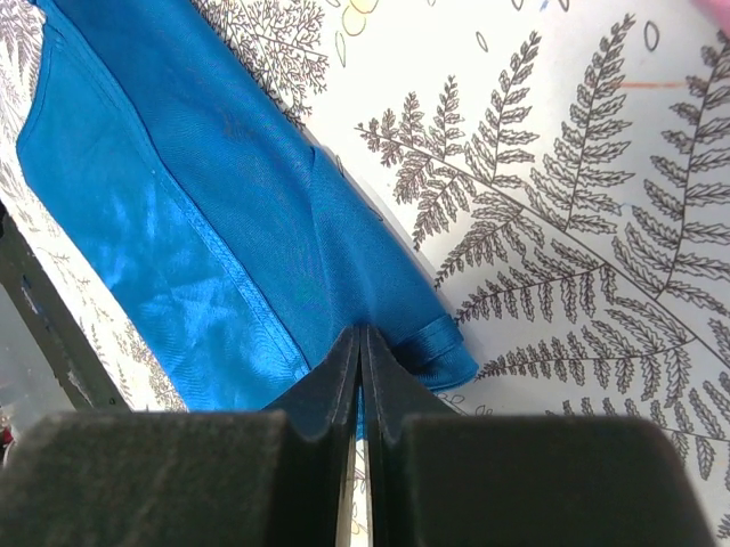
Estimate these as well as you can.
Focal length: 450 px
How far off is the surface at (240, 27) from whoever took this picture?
14.8 cm
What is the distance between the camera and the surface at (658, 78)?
8.7 cm
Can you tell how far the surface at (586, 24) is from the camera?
9.1 cm
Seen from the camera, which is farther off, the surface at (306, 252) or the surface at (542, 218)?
The surface at (306, 252)
